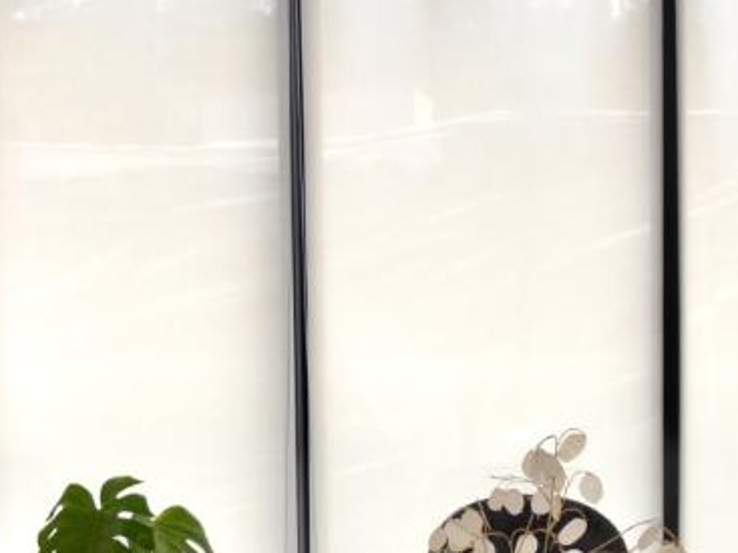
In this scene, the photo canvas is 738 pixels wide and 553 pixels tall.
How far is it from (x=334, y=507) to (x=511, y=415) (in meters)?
0.57

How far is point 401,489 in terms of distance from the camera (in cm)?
472

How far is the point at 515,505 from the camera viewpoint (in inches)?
102

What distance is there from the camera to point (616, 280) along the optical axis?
181 inches

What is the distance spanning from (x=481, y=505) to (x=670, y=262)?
2.71ft

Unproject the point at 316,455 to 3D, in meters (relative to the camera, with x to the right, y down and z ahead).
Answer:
(-0.15, 0.51, 4.76)

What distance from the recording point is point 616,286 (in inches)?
181

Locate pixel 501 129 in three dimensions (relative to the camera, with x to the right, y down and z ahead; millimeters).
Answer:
(358, -397, 4652)

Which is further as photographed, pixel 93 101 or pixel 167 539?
pixel 93 101

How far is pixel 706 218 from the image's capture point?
4.56m

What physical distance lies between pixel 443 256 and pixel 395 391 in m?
0.40

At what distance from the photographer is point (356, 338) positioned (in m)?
4.74

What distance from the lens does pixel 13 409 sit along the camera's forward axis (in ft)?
16.2

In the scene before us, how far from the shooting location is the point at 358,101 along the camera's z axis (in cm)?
473

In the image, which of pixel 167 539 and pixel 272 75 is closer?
pixel 167 539

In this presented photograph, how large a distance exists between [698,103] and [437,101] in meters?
0.70

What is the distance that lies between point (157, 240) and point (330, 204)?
1.70 ft

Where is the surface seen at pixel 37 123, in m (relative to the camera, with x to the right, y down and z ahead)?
(-0.98, -0.45, 4.91)

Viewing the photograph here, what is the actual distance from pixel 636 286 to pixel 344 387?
2.79 feet

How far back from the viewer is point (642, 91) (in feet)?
15.0
